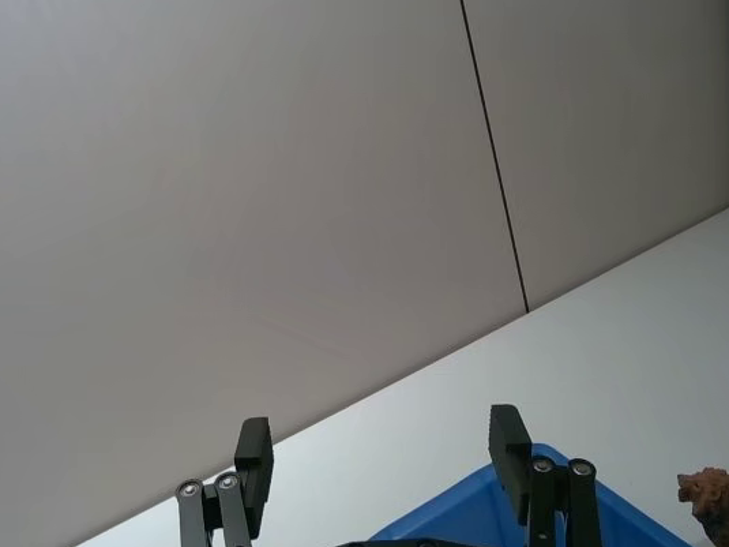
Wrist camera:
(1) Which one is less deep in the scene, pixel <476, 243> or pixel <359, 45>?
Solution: pixel <359, 45>
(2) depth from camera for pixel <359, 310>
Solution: approximately 60.0cm
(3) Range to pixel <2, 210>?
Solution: approximately 43.7cm
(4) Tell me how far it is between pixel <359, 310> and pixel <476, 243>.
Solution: approximately 16.8cm
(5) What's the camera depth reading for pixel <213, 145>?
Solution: approximately 49.8cm
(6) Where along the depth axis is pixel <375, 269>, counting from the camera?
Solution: approximately 59.9cm
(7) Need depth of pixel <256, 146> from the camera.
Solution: approximately 51.6cm
